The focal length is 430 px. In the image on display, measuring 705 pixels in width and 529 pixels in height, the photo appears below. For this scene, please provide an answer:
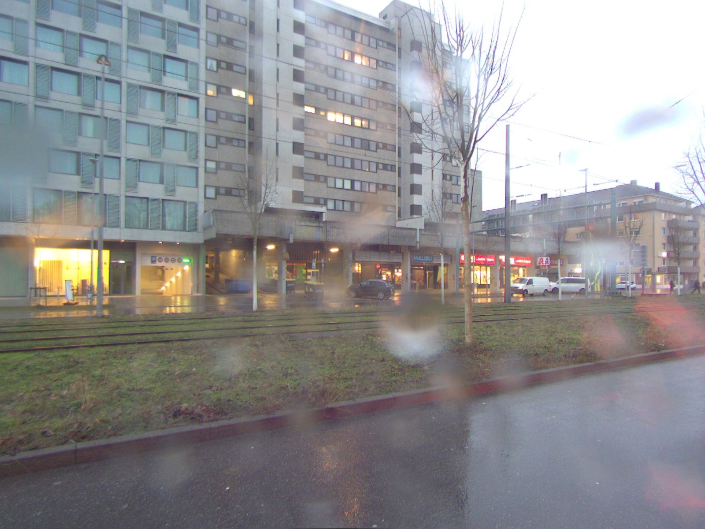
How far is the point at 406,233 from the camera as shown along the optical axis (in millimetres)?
45866

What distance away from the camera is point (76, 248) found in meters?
33.1

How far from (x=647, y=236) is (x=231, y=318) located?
9008cm

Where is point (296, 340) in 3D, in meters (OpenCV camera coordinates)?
(-1.08, 1.39, 8.29)

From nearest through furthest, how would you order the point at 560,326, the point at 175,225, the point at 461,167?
the point at 461,167 < the point at 560,326 < the point at 175,225

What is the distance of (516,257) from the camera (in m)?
57.5

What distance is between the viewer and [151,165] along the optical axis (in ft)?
117

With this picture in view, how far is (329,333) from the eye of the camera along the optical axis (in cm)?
899

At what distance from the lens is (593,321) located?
41.4 feet

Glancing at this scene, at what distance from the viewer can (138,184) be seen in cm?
3349

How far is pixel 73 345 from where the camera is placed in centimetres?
728

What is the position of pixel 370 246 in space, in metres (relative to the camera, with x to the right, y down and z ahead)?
(2.17, -2.10, 52.05)

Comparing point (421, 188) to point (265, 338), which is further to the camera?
point (421, 188)

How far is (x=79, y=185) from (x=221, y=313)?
967 inches

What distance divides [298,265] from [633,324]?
37622 mm

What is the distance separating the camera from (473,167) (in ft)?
24.4

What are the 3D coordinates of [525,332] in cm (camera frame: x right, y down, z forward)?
(394, 149, 999)

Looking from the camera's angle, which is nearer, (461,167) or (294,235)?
(461,167)

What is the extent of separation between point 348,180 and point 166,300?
96.0 ft

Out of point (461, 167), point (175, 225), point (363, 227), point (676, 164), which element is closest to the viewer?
point (461, 167)

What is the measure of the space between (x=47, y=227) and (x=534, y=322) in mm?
32425

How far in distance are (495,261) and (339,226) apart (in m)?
23.9

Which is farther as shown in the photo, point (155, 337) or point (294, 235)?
point (294, 235)
